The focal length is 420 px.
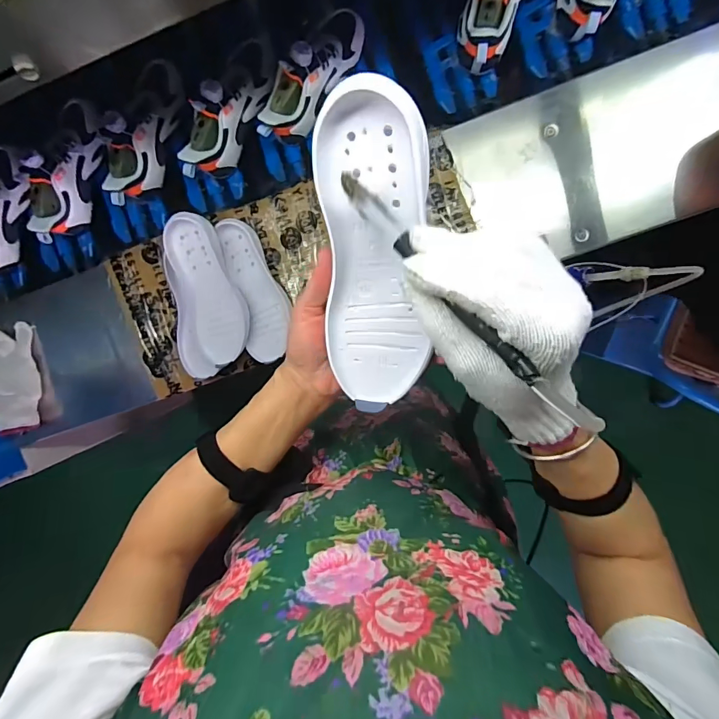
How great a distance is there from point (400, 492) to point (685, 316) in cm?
82.8

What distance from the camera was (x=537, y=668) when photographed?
18.8cm

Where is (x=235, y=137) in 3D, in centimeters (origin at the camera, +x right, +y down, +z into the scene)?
(-18.3, -32.8, 61.5)

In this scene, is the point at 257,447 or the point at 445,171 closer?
the point at 257,447

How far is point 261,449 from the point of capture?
1.218ft

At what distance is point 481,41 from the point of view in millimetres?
542

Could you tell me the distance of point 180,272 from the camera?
2.002 ft

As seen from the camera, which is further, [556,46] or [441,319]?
[556,46]

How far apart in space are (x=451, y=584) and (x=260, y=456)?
8.19 inches

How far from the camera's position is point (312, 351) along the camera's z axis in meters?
0.343

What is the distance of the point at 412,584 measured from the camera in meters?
0.218

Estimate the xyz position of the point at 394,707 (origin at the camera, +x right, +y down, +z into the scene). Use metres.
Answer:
(0.014, 0.139, 0.166)

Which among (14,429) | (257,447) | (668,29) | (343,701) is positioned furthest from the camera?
(14,429)

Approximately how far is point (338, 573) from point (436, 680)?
7.1cm

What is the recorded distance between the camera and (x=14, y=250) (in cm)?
67.8

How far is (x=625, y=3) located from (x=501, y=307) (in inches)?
27.15

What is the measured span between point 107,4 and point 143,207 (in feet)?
0.834

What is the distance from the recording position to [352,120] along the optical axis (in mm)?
269

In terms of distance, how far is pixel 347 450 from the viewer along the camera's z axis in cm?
43.5

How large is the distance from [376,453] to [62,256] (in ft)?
2.077

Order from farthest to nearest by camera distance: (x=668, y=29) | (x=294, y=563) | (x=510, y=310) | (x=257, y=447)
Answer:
(x=668, y=29) > (x=257, y=447) > (x=294, y=563) > (x=510, y=310)

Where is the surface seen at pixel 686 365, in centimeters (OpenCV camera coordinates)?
(65.8, 1.1, 83.8)

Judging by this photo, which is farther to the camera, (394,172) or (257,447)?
(257,447)
